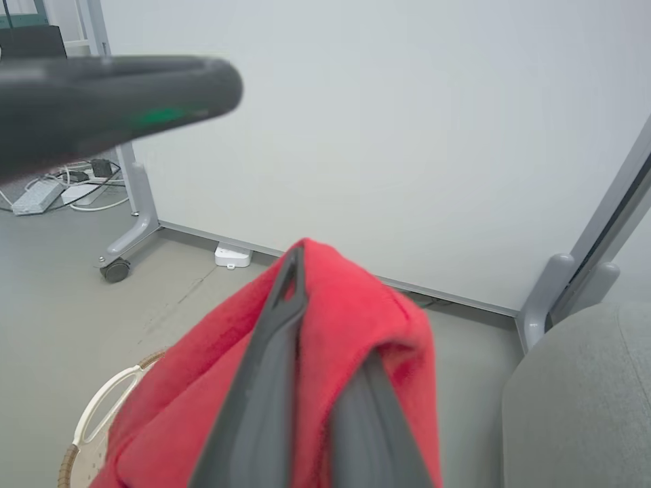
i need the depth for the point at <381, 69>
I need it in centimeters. 53.5
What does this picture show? A dark grey gripper holds a red cloth above a grey floor, with part of a basket below, a large white board on a wheeled stand behind, and power strips and cables on the floor to the left.
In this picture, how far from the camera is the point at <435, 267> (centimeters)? 71.6
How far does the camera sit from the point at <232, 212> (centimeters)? 79.4
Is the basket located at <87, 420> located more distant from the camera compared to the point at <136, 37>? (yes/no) no
